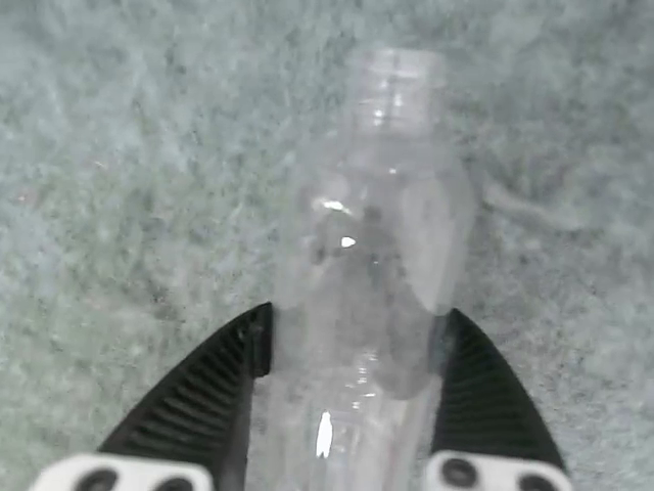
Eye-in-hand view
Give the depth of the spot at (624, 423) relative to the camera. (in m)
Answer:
Approximately 0.153 meters
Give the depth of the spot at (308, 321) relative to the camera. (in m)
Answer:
Approximately 0.131 meters
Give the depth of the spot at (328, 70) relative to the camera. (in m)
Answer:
Approximately 0.113 meters
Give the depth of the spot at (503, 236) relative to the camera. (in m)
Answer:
Approximately 0.128 meters
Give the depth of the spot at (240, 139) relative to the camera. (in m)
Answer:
Approximately 0.120 meters
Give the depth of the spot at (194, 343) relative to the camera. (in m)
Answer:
Approximately 0.145 meters
